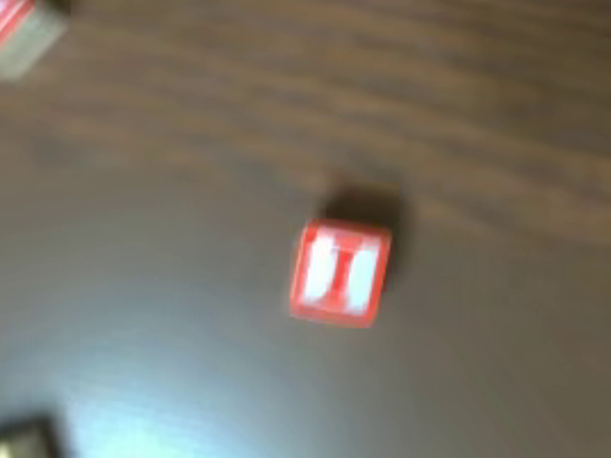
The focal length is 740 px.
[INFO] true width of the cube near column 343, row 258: 31 mm
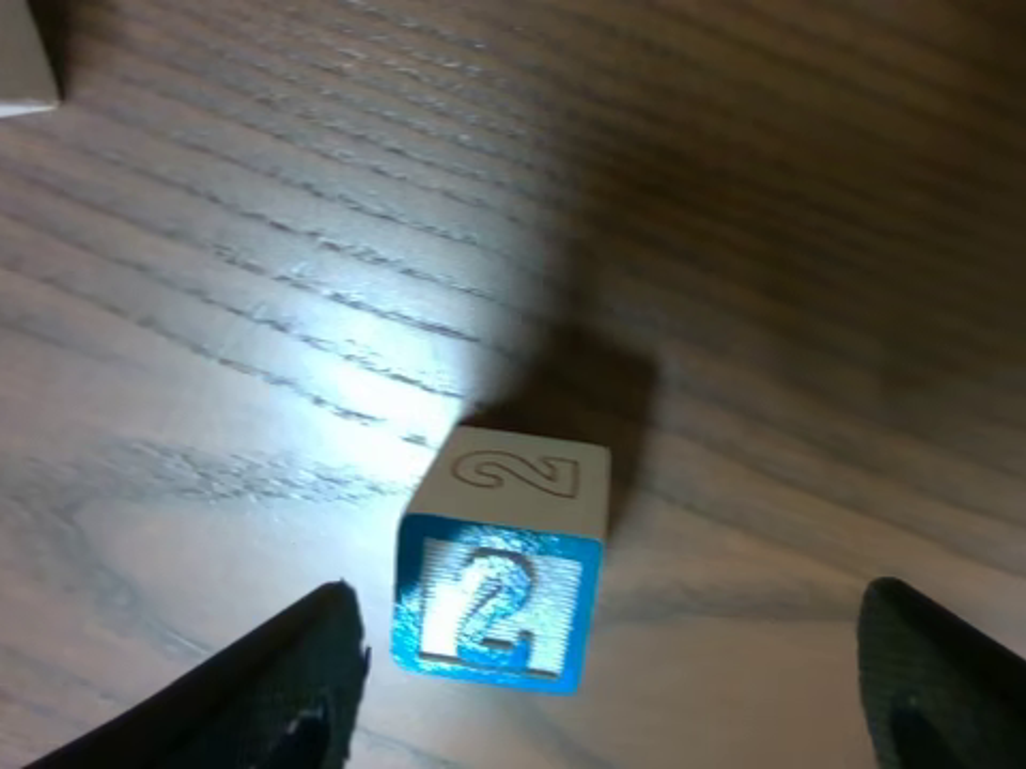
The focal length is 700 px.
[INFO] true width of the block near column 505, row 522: 29 mm
